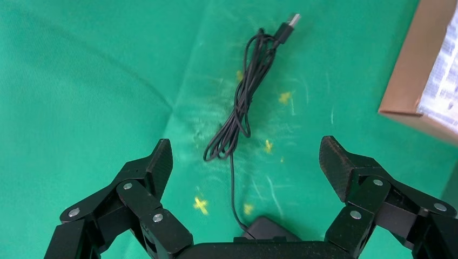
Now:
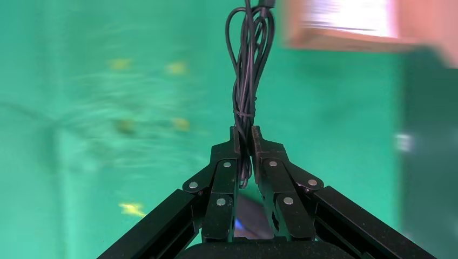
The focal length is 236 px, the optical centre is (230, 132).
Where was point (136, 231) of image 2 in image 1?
on the gripper
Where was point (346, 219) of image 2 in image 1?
on the gripper
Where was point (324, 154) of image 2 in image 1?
hidden
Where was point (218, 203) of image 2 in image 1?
on the gripper
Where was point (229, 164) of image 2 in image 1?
on the gripper
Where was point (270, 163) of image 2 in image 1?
on the gripper
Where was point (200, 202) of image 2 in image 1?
on the gripper
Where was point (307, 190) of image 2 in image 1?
on the gripper
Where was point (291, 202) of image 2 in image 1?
on the gripper
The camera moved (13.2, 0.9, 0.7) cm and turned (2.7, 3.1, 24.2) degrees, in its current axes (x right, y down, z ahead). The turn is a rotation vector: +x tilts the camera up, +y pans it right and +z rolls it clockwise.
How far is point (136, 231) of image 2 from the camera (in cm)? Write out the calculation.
Match in image 1: it moves with the camera, so can't triangulate
Depth by eye ≈ 7.7 cm
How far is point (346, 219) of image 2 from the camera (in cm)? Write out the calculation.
Match in image 1: it moves with the camera, so can't triangulate
Depth by eye ≈ 8.2 cm
